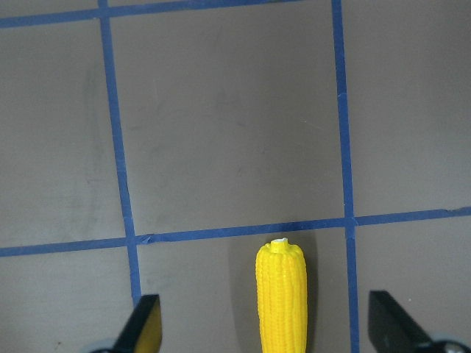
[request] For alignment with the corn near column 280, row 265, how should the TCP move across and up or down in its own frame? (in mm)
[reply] Right by 28 mm, down by 43 mm.
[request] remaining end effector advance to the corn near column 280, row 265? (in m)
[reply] 0.164 m.
